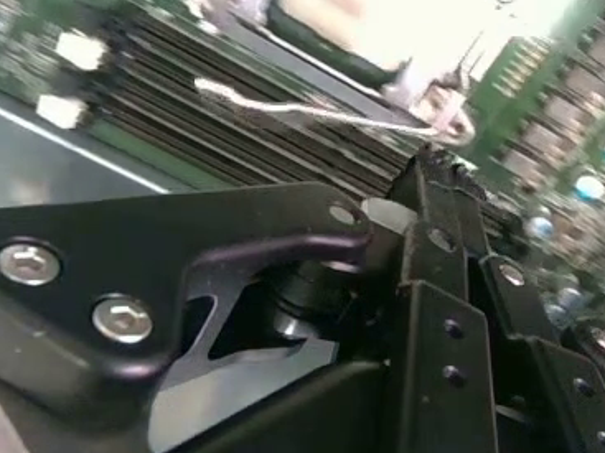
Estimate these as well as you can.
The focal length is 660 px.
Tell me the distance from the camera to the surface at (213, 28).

19.5 cm

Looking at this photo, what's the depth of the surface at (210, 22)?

19.2 cm

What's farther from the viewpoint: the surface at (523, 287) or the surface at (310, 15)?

the surface at (310, 15)

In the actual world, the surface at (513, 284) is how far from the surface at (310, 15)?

10.1 cm

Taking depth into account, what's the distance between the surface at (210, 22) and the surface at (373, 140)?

5.9 cm

